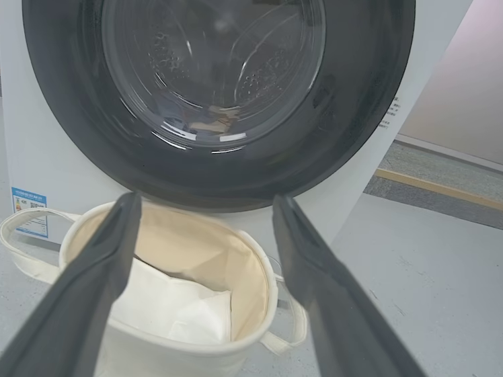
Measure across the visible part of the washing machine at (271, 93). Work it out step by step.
Actual size ≈ 61.2 cm
Opposite edges: (3, 93), (419, 93)
Size in the image = 419 − 3 = 416 px
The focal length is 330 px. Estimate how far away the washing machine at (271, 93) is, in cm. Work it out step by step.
Distance from the camera = focal length × actual size ÷ size in the image = 330 × 61.2 ÷ 416 = 48.5 cm
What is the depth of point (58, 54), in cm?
44.4
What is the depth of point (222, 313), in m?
0.559
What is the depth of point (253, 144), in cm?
51.2
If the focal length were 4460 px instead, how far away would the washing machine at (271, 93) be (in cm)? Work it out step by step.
Distance from the camera = focal length × actual size ÷ size in the image = 4460 × 61.2 ÷ 416 = 656.1 cm
